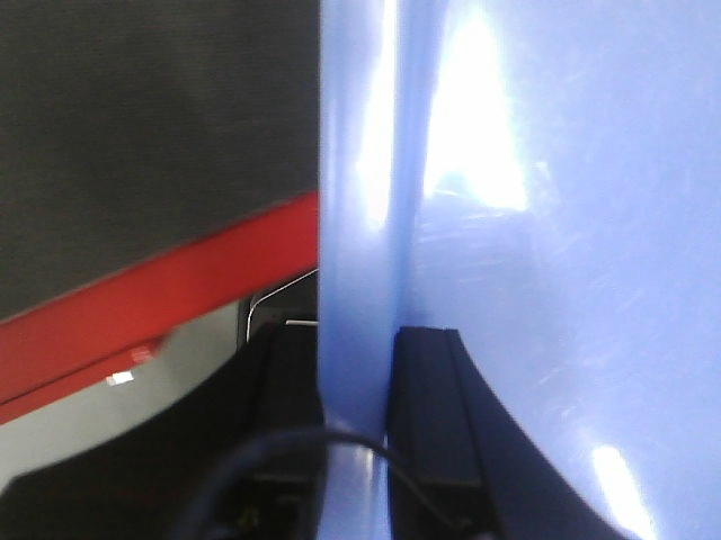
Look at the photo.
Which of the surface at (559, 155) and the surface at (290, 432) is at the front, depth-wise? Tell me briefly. The surface at (290, 432) is closer to the camera.
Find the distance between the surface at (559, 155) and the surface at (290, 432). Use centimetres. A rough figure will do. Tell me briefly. roughly 9 centimeters
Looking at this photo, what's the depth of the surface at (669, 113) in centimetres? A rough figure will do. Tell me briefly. Roughly 13 centimeters.
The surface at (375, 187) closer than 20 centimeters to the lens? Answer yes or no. Yes.
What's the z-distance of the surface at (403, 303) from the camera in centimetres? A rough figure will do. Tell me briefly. It's 14 centimeters away.
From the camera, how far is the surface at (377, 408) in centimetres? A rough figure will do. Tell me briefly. It's roughly 10 centimeters from the lens.
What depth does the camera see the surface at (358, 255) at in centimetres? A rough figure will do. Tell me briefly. 10 centimeters or so.
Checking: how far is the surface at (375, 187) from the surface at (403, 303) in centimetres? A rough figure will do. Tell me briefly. approx 5 centimeters
